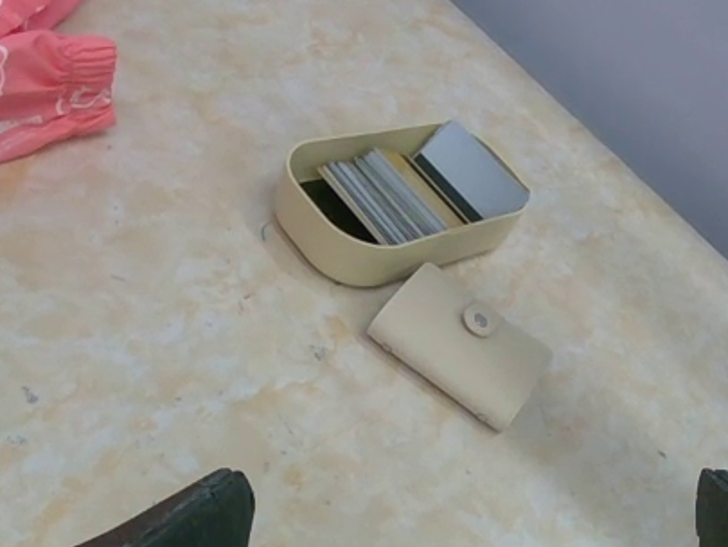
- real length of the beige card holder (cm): 10.3
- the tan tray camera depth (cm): 48.4
